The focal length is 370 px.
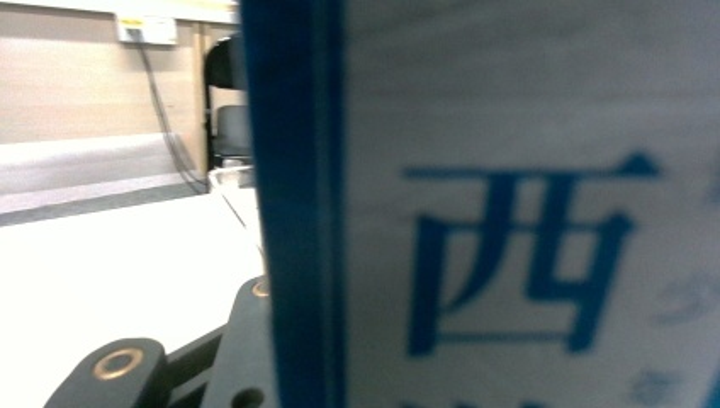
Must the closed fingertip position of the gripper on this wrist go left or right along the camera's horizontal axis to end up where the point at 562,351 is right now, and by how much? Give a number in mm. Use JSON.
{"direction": "right", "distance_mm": 18}

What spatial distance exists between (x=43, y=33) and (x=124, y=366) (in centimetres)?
154.0

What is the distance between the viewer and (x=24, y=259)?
0.36 meters

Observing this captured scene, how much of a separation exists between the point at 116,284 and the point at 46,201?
4.830 feet

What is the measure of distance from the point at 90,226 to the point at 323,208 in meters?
0.48

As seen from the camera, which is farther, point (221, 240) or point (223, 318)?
point (221, 240)

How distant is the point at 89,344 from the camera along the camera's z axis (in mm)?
306

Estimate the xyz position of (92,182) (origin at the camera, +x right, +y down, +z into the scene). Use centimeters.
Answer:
(-110.2, -8.9, 150.4)

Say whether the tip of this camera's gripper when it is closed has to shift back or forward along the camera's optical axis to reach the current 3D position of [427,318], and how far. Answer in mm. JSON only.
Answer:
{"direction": "back", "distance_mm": 65}

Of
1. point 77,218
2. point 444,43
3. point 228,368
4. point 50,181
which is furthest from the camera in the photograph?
point 50,181

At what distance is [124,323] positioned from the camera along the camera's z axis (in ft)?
1.07

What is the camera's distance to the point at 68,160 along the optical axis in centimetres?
141.1

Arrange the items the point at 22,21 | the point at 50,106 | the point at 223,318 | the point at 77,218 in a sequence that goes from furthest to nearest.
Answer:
the point at 50,106
the point at 22,21
the point at 77,218
the point at 223,318

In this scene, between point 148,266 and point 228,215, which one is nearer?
point 148,266

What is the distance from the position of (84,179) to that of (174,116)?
0.44 m

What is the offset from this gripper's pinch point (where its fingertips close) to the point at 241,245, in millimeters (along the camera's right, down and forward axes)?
(-150, 42, 325)

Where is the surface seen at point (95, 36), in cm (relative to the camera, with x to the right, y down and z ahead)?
(-88.1, -55.9, 121.7)

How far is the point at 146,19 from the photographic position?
1.26 meters

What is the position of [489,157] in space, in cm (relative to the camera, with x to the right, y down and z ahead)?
(1.5, -0.5, 4.2)

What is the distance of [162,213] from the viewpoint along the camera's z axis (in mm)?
460

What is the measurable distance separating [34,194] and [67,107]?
412 mm

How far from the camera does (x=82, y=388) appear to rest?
0.06 metres

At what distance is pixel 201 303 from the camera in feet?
1.18

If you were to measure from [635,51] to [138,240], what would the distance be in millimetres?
471

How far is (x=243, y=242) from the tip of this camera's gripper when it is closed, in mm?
363

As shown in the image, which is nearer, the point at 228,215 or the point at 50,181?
the point at 228,215

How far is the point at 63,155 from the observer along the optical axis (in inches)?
54.79
